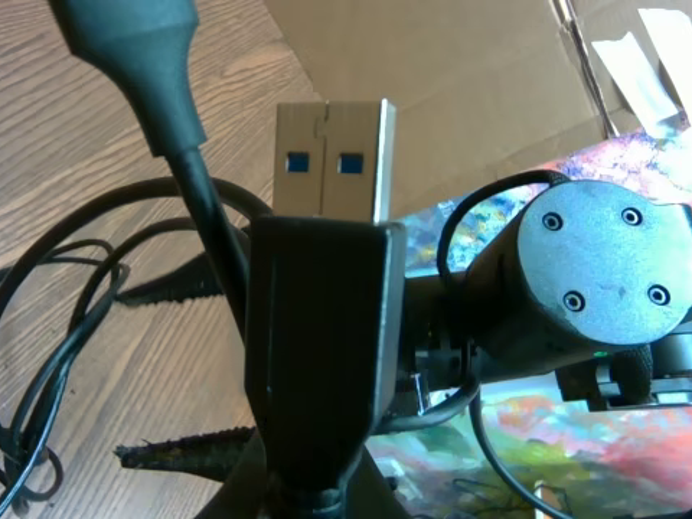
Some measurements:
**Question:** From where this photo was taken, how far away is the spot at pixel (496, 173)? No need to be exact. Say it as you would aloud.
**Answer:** Nine hundred forty-seven millimetres

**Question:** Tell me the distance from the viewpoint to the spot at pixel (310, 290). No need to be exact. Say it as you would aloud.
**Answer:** Seventy millimetres

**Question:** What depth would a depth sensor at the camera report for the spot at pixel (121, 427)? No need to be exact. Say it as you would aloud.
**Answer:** Four hundred four millimetres

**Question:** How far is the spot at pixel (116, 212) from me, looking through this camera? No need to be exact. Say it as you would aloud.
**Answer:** Four hundred sixty-three millimetres

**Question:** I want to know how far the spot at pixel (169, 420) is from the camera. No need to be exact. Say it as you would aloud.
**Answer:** Four hundred forty-eight millimetres

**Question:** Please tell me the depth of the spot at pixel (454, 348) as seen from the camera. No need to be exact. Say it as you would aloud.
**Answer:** Two hundred fourteen millimetres

